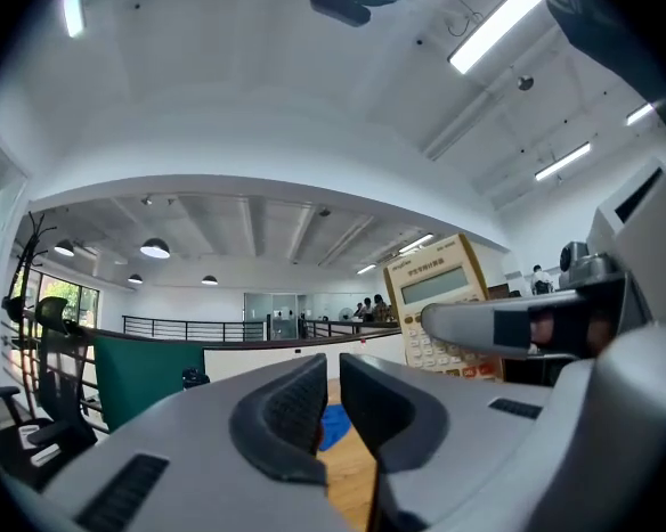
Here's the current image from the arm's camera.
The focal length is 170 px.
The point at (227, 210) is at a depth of 3.4 metres.
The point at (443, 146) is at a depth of 2.1 metres.
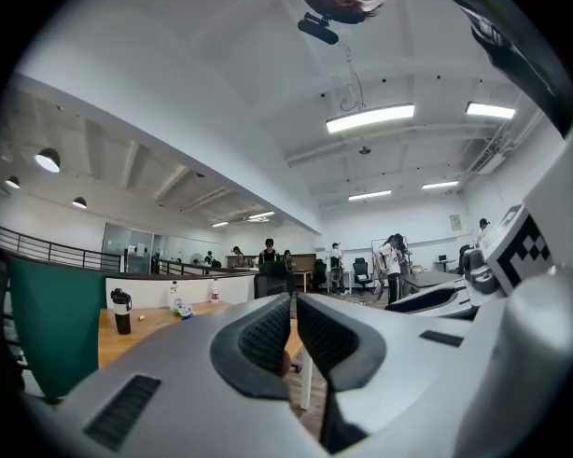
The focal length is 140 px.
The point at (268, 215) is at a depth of 5.6 metres.
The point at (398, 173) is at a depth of 3.4 metres.
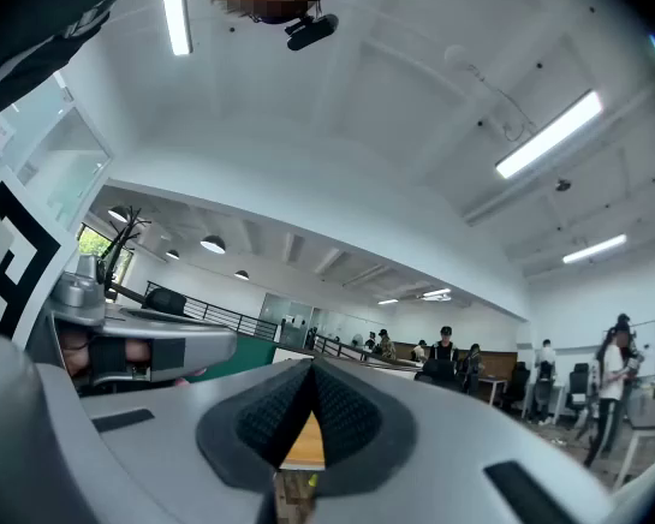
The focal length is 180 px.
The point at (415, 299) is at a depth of 5.5 metres.
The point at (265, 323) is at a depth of 5.8 metres.
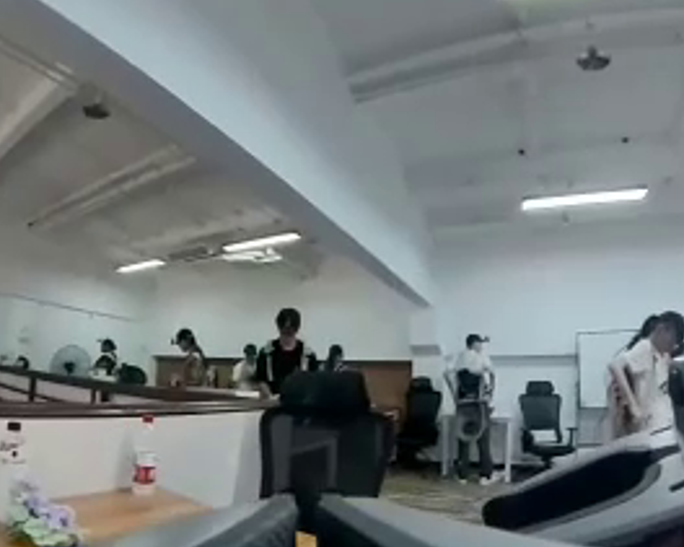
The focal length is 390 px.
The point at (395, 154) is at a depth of 4.0 metres.
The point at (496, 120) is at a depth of 3.5 metres.
